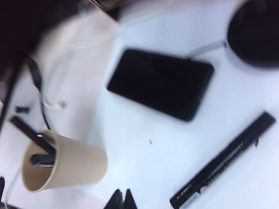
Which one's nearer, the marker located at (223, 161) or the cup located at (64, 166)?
The marker
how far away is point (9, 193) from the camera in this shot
Roughly 19.3 inches
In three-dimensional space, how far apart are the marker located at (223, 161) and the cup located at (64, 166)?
Roughly 7.1 inches
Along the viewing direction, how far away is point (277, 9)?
Roughly 10.1 inches
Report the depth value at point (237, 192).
Roughly 9.1 inches
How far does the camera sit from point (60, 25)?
Roughly 23.1 inches
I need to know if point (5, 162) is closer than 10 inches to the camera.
Nope
